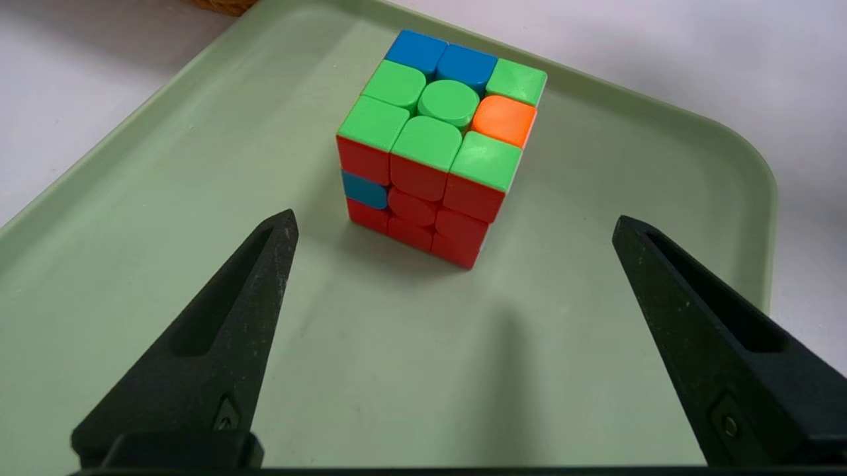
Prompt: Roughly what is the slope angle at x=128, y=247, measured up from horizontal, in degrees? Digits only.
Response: 0

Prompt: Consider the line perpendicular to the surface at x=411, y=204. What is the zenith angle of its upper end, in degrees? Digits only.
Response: 90

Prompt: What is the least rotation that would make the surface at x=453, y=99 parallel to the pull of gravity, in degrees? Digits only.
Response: 89

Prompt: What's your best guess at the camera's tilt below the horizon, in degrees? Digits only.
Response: 61

